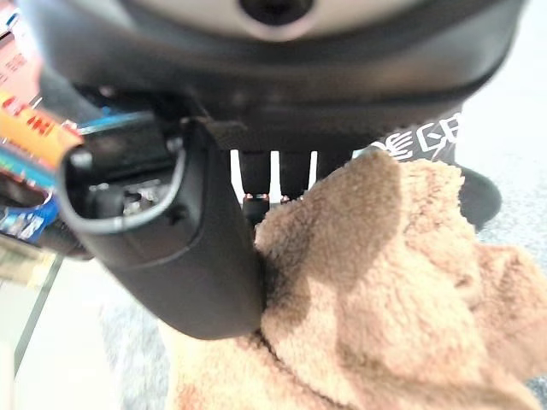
Query: How far apart are the spot at pixel x=367, y=136 and the spot at pixel x=295, y=359 in real space, point to point?
Result: 7.0 cm
Query: Camera-to-spot at pixel x=330, y=389 range?
Result: 7.7 cm
Query: does the spot at pixel x=503, y=373 sit further than 6 cm away from the lens
Reply YES or NO.
Result: YES
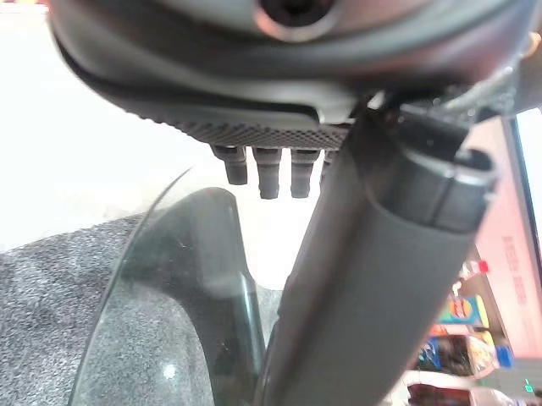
Query: How far apart are the spot at pixel x=355, y=119 and the spot at pixel x=451, y=110 in real space, point to point?
Result: 1.9 cm
Query: Camera-to-spot at pixel x=376, y=57 range?
Result: 4.9 cm
Query: does the spot at pixel x=367, y=160 sit further than 4 cm away from the lens
Reply YES or NO.
Result: YES
